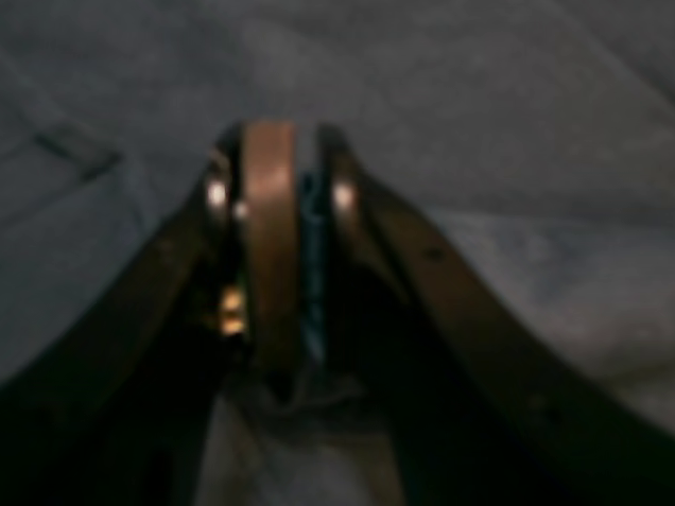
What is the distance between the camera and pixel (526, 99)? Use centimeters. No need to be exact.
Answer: Approx. 15 centimetres
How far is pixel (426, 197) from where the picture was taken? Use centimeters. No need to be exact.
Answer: Approx. 15 centimetres
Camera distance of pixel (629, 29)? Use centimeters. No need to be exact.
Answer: Approx. 15 centimetres
